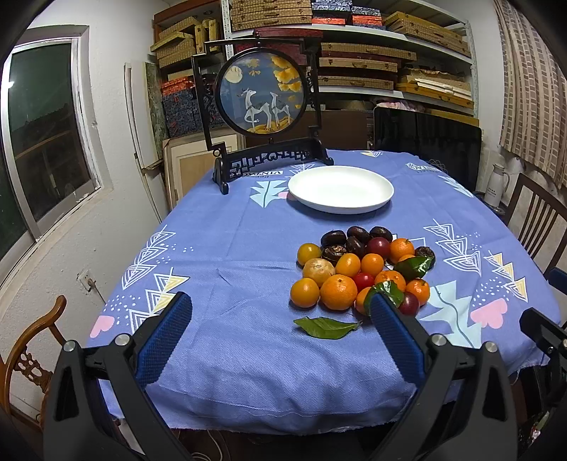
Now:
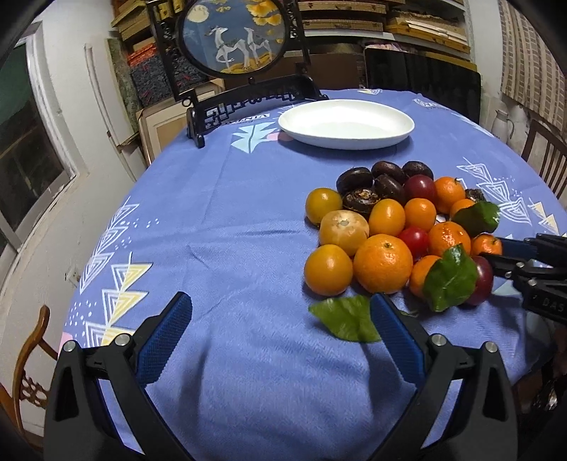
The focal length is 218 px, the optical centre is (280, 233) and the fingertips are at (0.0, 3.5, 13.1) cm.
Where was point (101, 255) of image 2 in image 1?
[143, 265]
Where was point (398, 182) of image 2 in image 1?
[361, 242]
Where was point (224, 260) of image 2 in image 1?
[241, 281]
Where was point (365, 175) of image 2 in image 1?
[340, 236]
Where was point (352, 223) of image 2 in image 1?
[322, 267]
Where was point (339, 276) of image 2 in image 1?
[310, 295]
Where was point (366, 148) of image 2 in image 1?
[350, 213]
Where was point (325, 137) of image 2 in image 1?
[320, 204]
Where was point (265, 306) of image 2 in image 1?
[264, 309]
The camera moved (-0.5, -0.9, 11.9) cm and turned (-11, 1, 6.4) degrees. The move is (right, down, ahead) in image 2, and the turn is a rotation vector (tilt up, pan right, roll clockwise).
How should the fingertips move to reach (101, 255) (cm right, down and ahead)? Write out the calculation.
In image 1: (143, 265)
Lens distortion: too large to triangulate
Depth ≈ 22.7 cm
Right of the camera ≈ -25.1 cm
Down from the camera ≈ 3.0 cm
From the fingertips = (right, down, depth) - fingertips = (-25.1, 3.0, 22.7) - (0.0, 3.5, 13.1) = (-25.1, -0.5, 9.6) cm
Between the fingers? no
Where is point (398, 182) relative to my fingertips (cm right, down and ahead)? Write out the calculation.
In image 1: (361, 242)
Lens distortion: too large to triangulate
Depth ≈ 21.1 cm
Right of the camera ≈ 13.0 cm
Down from the camera ≈ -5.7 cm
From the fingertips = (right, down, depth) - fingertips = (13.0, -5.7, 21.1) - (0.0, 3.5, 13.1) = (13.0, -9.2, 8.0) cm
Between the fingers? no
